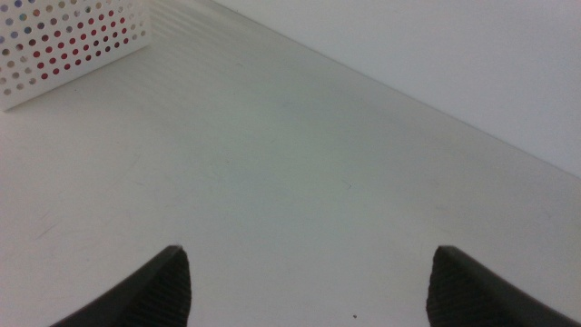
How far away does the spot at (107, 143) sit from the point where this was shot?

20.2 inches

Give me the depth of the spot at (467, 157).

21.6 inches

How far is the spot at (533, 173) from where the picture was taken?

21.1 inches

